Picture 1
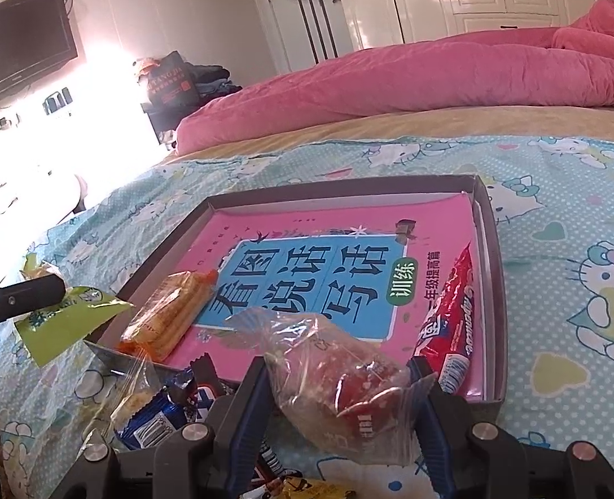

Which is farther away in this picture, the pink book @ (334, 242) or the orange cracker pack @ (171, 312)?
the pink book
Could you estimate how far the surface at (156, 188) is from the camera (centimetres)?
61.4cm
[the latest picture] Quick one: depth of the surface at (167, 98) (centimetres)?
183.4cm
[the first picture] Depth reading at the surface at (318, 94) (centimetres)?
63.7cm
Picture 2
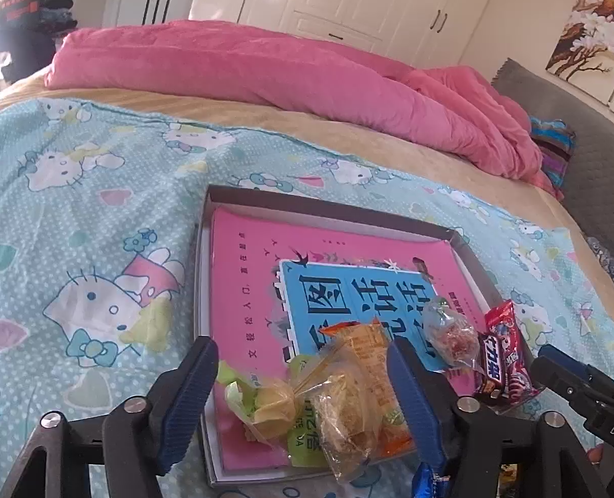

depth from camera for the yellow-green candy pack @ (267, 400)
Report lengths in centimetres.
14.3cm
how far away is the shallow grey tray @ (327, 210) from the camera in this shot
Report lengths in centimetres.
31.0cm
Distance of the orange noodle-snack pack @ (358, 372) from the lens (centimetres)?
15.9cm
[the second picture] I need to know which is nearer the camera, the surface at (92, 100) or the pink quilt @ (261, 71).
the surface at (92, 100)
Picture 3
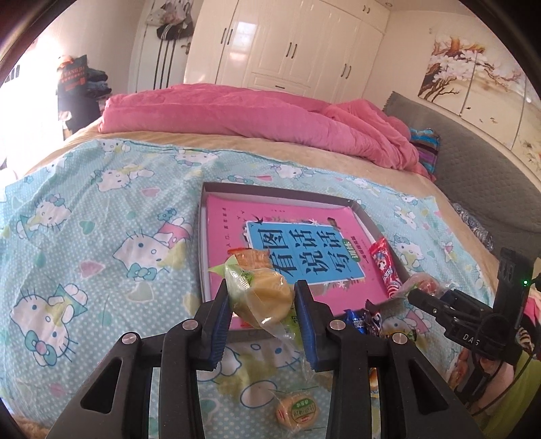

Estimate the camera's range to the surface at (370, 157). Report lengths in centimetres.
84.3cm
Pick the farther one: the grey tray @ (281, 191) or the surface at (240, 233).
the grey tray @ (281, 191)
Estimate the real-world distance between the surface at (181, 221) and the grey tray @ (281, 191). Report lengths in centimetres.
17.6cm
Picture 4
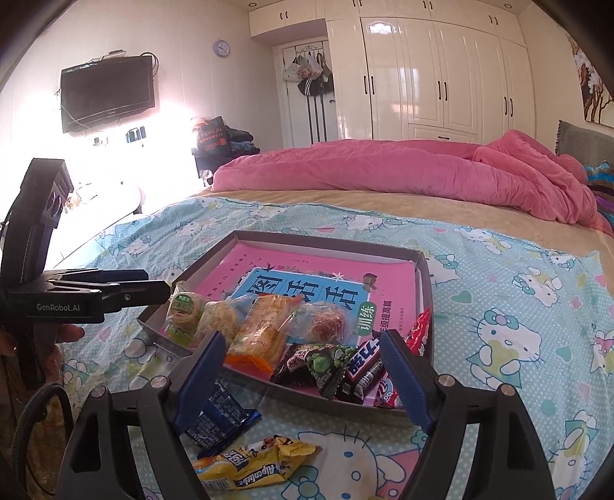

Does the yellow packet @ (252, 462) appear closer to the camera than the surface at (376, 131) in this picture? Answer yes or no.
yes
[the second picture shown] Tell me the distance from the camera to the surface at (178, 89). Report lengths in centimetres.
45.5cm
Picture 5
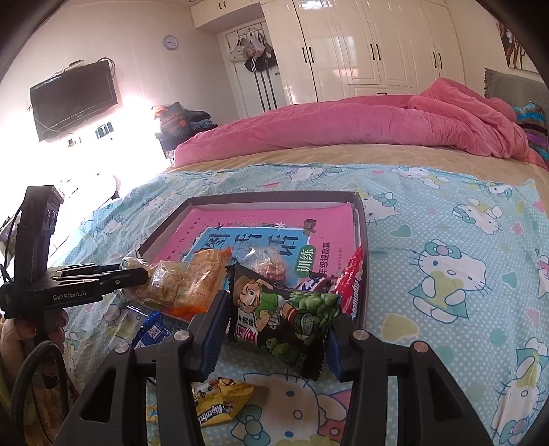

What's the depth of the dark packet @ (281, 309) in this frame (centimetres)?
8.8cm
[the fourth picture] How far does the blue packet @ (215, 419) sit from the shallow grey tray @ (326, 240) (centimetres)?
27.4cm
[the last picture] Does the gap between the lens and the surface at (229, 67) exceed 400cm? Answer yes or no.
no
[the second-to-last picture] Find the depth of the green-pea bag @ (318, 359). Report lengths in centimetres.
16.8cm
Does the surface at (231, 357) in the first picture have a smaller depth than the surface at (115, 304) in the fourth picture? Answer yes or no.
no
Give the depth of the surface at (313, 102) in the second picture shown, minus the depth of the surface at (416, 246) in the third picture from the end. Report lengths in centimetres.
17.4cm
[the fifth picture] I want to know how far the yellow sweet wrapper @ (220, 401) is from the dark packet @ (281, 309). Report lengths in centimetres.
11.6cm
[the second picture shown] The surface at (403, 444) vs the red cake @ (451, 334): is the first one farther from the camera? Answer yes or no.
no
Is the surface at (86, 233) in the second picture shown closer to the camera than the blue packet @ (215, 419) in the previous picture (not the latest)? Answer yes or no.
no
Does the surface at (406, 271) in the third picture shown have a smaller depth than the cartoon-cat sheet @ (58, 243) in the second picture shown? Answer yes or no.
no
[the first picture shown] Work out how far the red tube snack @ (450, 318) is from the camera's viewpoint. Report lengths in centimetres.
16.9cm
